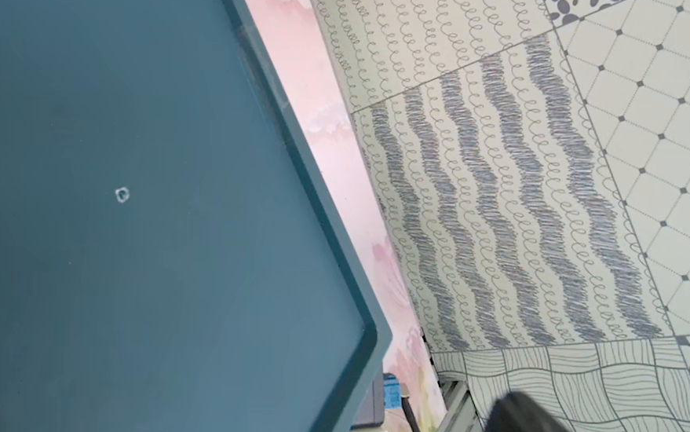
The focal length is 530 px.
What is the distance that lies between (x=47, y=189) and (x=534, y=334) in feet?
2.467

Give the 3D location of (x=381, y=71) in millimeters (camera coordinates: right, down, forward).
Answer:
(49, -204, 794)

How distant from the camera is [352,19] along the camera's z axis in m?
0.792

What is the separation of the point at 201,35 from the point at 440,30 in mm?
621

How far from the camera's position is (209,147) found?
0.166 meters

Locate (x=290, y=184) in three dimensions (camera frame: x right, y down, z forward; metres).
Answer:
(-0.022, -0.012, 0.201)

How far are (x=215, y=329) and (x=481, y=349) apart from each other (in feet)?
2.365

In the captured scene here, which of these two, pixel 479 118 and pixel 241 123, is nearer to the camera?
pixel 241 123

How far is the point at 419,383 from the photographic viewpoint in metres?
0.735

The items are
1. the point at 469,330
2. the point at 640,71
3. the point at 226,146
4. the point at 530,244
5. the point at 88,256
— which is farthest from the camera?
the point at 469,330

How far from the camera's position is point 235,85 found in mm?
185

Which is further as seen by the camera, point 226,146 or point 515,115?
point 515,115

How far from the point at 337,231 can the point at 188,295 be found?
3.27 inches

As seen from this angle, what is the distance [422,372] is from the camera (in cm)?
74.5

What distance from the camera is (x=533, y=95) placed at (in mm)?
711

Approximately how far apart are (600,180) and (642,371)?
0.216 m

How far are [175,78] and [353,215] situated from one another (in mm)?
536

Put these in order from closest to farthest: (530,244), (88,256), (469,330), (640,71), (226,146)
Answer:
(88,256) → (226,146) → (640,71) → (530,244) → (469,330)

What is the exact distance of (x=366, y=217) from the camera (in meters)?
0.717

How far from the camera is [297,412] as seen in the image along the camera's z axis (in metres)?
0.181

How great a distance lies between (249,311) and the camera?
0.550ft

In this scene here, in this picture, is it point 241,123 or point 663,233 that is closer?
point 241,123

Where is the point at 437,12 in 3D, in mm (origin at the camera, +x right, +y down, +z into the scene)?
(123, -266, 737)
